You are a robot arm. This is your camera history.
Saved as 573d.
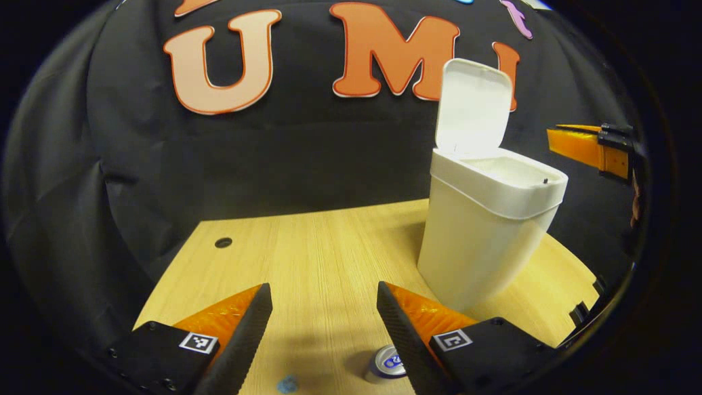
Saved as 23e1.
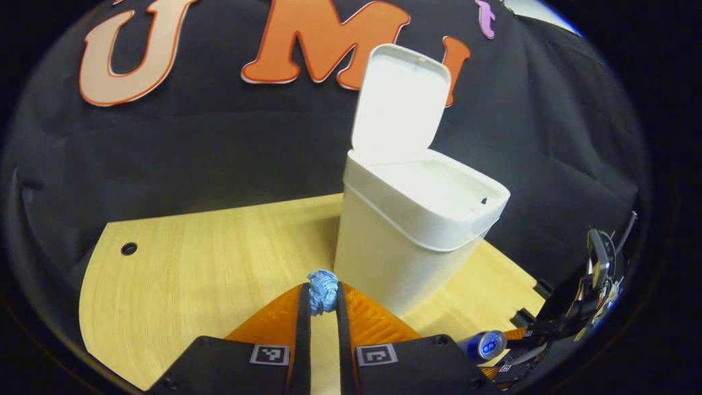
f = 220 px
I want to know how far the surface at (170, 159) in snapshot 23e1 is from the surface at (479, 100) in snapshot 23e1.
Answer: approx. 105 cm
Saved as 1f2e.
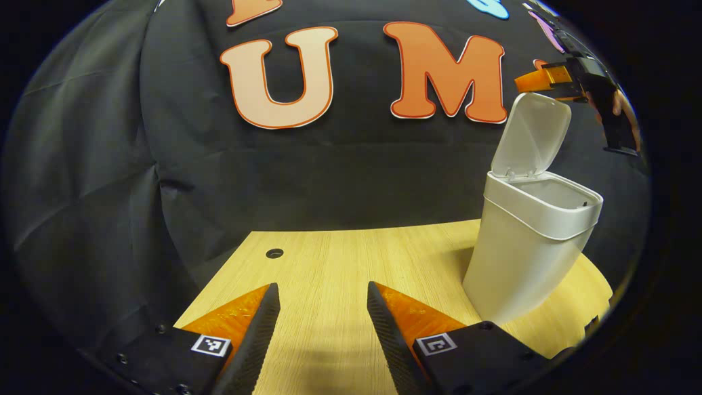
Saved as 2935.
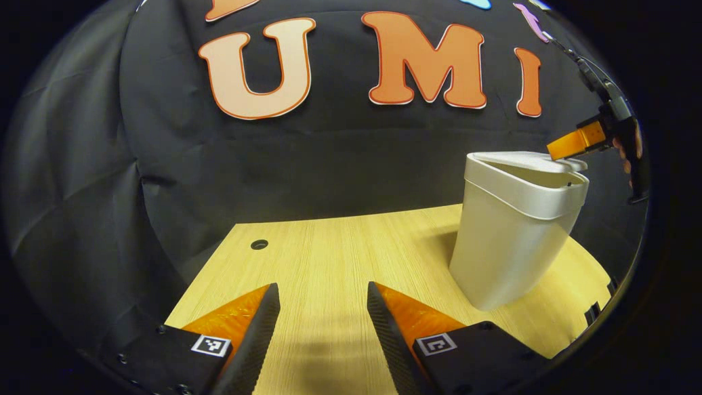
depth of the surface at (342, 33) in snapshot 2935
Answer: approx. 38 cm
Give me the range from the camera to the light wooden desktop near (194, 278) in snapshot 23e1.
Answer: approx. 31 cm
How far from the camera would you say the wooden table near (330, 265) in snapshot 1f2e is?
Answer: approx. 52 cm
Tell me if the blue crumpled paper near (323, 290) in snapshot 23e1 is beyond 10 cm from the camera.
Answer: yes
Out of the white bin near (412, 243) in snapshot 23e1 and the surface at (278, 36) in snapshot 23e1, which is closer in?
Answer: the white bin near (412, 243) in snapshot 23e1
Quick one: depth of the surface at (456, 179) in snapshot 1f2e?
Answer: approx. 57 cm
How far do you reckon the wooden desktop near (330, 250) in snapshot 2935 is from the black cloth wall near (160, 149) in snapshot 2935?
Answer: approx. 55 cm
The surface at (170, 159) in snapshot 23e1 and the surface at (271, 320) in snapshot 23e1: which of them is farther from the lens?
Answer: the surface at (170, 159) in snapshot 23e1
